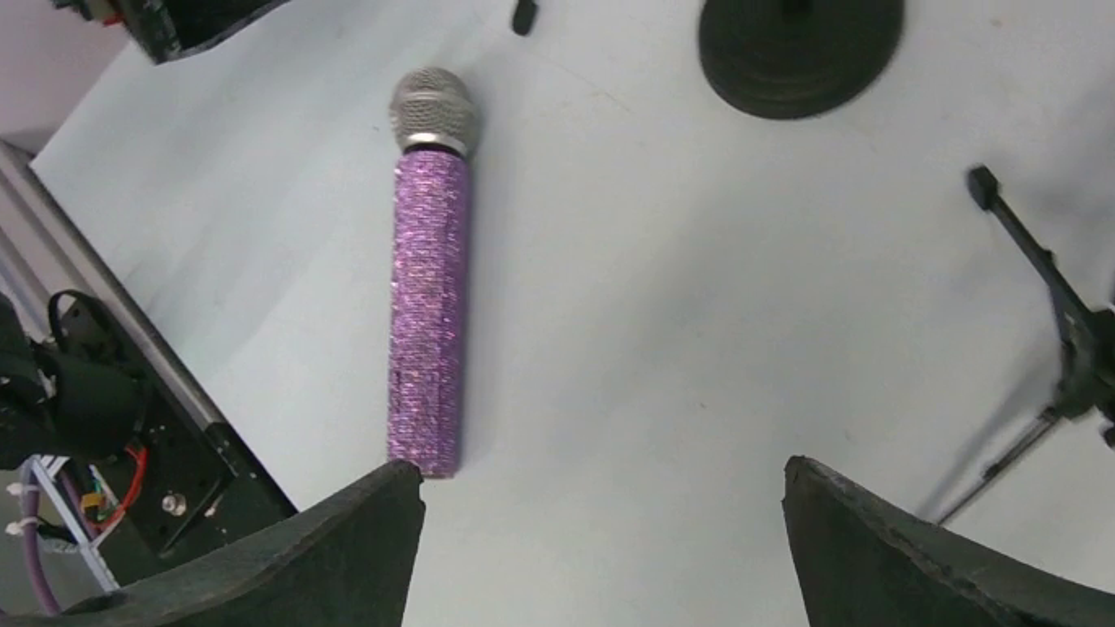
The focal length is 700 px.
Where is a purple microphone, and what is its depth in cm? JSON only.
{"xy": [429, 276], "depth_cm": 38.1}
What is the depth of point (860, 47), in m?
0.357
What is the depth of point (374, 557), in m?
0.118
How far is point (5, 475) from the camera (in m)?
0.494
